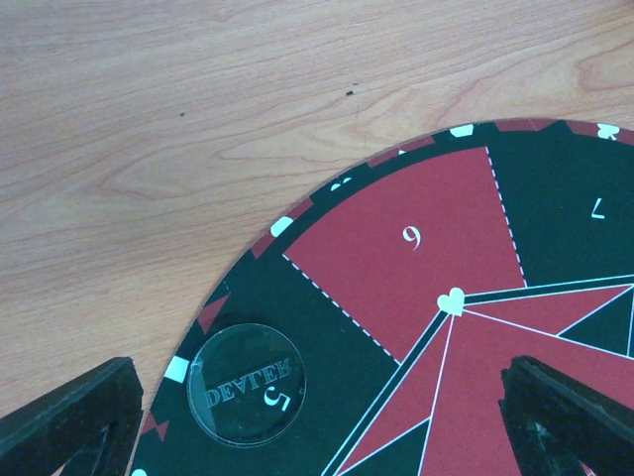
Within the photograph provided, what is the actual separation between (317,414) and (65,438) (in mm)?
151

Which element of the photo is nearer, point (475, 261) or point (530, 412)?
point (530, 412)

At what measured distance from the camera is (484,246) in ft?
0.741

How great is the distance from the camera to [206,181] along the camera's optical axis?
0.227 m

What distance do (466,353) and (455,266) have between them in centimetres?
4.8

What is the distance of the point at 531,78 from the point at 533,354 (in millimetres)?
176

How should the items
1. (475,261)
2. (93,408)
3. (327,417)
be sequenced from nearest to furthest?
(93,408) < (327,417) < (475,261)

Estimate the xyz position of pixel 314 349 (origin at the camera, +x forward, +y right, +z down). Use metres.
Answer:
(0.209, 0.000, 0.059)

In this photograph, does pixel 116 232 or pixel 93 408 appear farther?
pixel 116 232

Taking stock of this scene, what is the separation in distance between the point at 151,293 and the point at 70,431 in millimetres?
149

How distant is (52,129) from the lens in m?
0.229

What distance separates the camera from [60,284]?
0.211m

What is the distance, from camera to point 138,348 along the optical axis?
206mm

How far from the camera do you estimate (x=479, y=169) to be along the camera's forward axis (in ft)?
0.774

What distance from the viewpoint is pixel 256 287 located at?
0.703ft

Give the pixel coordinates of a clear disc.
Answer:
[245,385]

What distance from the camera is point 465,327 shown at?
0.216 meters

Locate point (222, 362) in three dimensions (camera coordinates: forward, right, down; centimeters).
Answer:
(20.1, -4.8, 6.4)
